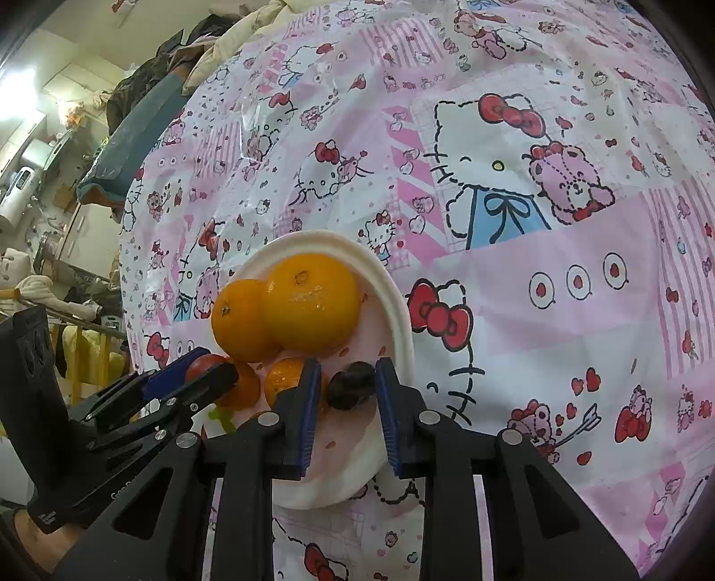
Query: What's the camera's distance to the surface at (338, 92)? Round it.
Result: 24 cm
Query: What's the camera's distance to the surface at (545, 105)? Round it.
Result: 12 cm
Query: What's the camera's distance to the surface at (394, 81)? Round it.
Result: 21 cm
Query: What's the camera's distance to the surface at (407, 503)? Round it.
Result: 12 cm
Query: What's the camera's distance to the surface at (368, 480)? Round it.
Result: 12 cm
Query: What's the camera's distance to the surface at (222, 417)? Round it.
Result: 20 cm
